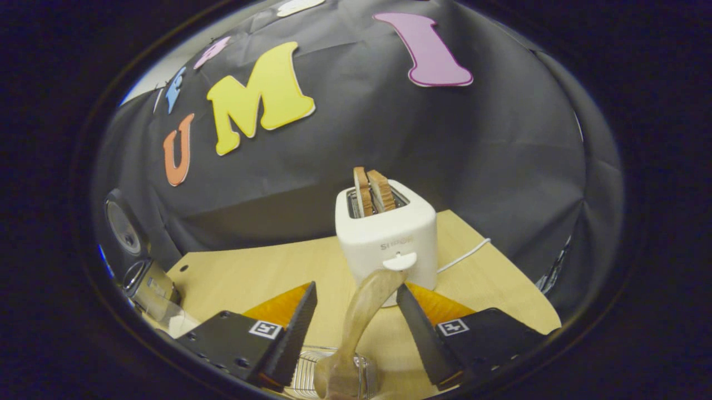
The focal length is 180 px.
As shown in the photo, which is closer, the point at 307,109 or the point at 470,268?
the point at 470,268

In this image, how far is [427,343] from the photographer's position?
6.7 cm

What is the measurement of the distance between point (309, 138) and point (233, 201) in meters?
0.324

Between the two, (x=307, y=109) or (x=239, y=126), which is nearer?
(x=307, y=109)

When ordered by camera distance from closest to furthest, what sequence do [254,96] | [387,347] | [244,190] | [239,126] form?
1. [387,347]
2. [254,96]
3. [239,126]
4. [244,190]

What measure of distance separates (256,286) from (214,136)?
503 millimetres

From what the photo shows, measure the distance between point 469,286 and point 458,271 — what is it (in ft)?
0.148

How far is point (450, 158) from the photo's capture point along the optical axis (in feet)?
1.159

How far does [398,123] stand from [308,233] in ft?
1.297

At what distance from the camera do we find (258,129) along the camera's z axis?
36.0 cm

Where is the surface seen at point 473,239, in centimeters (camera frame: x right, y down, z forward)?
(26.8, 5.6, 34.2)

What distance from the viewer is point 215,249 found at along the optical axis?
0.637m

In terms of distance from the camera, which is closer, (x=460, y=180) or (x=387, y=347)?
(x=387, y=347)

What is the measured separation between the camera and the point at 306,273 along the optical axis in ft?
1.235

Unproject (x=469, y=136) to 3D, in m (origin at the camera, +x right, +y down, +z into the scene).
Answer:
(0.257, -0.201, 0.309)

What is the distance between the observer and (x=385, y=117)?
31.0 centimetres

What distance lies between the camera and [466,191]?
0.395m

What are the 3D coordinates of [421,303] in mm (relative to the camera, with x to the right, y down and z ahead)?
(46, 64, 102)

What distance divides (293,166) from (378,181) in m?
0.236

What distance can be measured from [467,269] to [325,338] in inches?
10.64

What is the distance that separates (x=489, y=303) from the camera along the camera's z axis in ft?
0.615

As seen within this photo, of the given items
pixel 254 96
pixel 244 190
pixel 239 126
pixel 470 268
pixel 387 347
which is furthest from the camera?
pixel 244 190

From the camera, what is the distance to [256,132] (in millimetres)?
364
